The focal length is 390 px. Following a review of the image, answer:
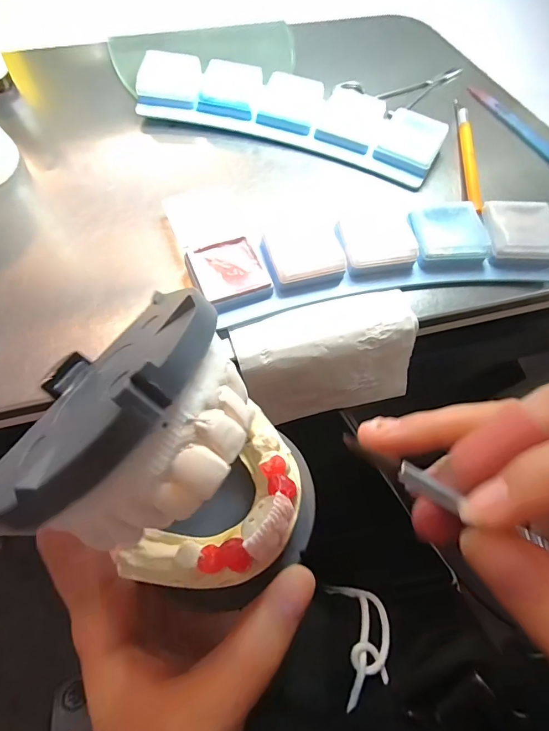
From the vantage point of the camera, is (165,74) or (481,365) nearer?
(165,74)

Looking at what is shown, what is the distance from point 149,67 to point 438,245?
0.249 meters

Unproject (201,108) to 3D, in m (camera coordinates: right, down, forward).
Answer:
(-0.055, -0.194, 0.284)

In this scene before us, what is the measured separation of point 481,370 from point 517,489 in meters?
0.877

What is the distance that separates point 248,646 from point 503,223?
0.259 metres

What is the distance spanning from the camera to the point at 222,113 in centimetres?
28.3

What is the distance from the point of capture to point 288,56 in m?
0.326

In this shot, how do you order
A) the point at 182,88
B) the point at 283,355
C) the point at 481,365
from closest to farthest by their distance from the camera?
the point at 283,355, the point at 182,88, the point at 481,365

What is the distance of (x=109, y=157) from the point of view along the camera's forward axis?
26.9 centimetres

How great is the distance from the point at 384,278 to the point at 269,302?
0.073 meters

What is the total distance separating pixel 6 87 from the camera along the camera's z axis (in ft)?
0.985

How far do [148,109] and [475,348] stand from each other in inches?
31.65

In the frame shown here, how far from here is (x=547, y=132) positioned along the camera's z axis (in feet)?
0.991

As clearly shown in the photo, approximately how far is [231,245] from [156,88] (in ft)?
0.505

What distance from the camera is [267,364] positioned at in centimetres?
21.7

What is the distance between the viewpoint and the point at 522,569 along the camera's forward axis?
3.52 inches

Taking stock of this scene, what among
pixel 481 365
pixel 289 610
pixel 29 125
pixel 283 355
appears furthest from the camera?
pixel 481 365

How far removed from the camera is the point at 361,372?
0.794 ft

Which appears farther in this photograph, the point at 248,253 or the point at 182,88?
the point at 182,88

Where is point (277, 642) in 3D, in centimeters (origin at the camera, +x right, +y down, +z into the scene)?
(0.1, 8.5, 12.1)

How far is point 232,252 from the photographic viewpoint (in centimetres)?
22.6

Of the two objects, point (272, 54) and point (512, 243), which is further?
point (272, 54)

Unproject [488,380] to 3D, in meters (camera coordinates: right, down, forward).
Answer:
(0.475, 0.032, 0.861)
